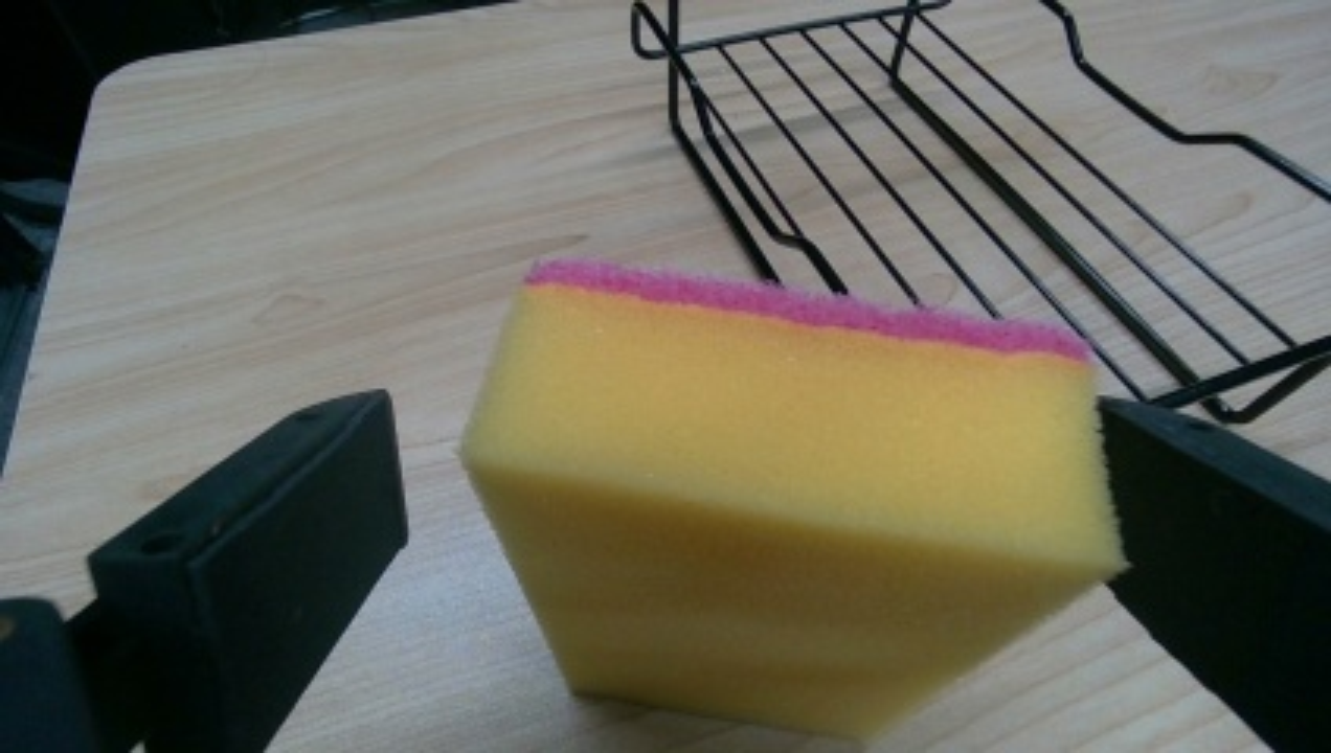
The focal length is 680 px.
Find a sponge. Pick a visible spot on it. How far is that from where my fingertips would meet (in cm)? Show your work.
Where the fingertips would meet: pixel (724, 422), depth ≈ 11.4 cm
Sponge: pixel (789, 472), depth ≈ 7.1 cm
Forward = object depth − fingertip depth = 7.1 − 11.4 = -4.3 cm
Right of the fingertips ≈ 0.3 cm
Down from the fingertips ≈ 0.2 cm
Distance = √(forward² + right² + down²) = √((-4.3)² + 0.3² + 0.2²) = 4.3 cm
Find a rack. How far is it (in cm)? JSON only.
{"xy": [849, 120], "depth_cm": 29.0}
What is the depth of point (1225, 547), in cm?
6.8
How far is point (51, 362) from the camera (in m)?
0.210
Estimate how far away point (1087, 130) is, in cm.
29.1
